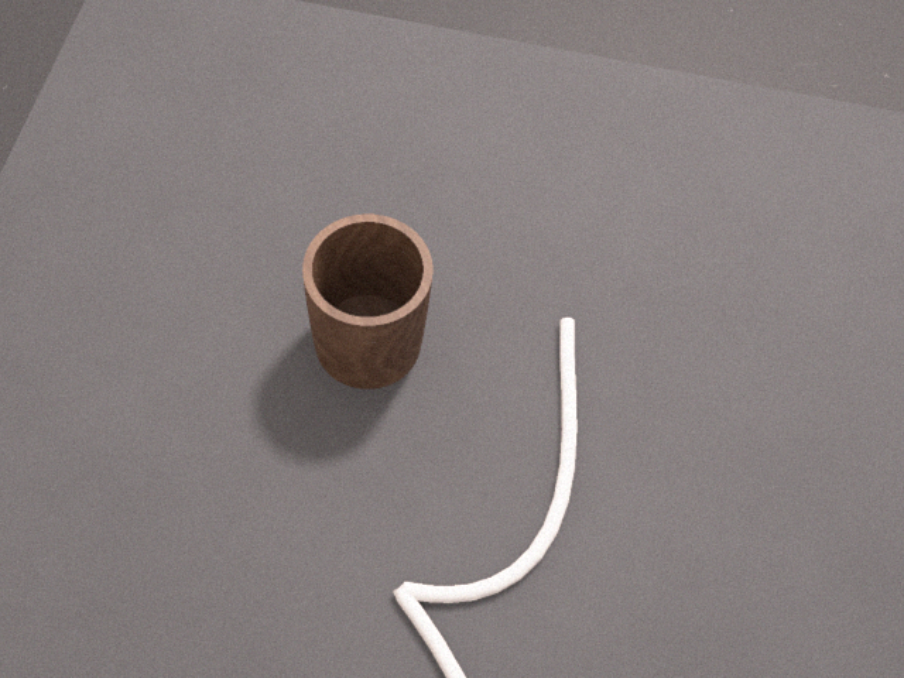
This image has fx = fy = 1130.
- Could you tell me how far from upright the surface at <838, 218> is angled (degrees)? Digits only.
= 90
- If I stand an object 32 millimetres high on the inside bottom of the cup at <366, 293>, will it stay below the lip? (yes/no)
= yes
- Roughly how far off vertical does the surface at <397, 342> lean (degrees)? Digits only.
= 2
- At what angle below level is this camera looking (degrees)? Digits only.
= 62
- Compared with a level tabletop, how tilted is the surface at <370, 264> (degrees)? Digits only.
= 88
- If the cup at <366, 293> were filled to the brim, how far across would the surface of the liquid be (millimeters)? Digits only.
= 45
